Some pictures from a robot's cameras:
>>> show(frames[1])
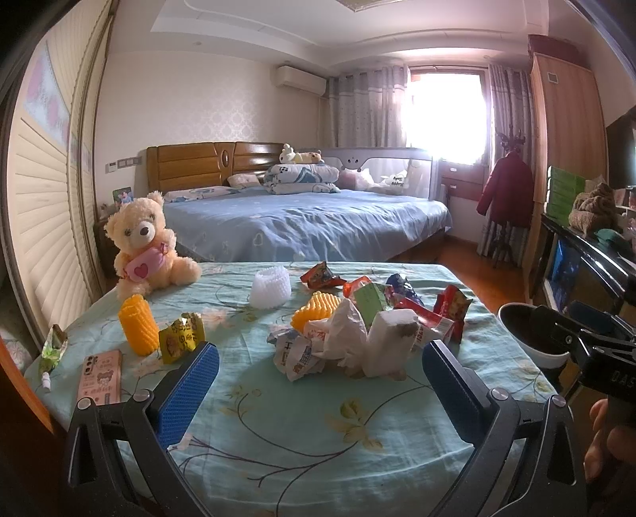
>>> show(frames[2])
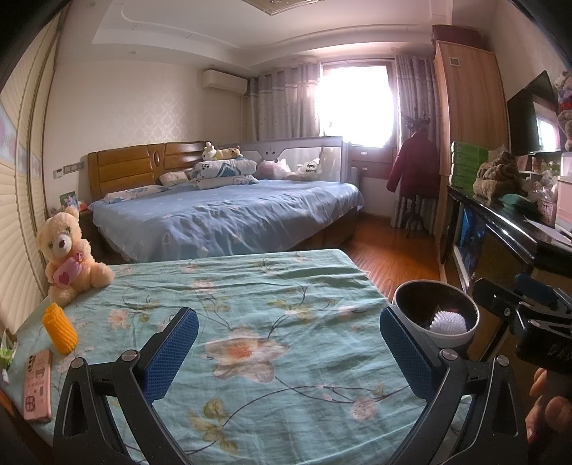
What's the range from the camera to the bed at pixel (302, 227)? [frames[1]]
72 cm
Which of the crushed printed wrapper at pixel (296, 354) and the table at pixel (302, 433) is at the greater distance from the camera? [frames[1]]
The crushed printed wrapper
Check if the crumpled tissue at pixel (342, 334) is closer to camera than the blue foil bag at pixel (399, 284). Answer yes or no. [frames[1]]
Yes
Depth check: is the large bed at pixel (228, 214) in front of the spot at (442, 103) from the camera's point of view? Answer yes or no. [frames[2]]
Yes
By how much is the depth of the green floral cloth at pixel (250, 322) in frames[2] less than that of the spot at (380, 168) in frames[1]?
187 cm
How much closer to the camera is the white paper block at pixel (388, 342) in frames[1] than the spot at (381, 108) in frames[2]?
192 cm
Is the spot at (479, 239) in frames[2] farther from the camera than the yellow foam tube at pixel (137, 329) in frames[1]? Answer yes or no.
Yes
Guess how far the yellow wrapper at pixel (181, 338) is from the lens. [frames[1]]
26 cm
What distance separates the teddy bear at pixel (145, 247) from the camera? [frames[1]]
38 cm
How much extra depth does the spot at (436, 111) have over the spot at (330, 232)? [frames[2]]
28 cm
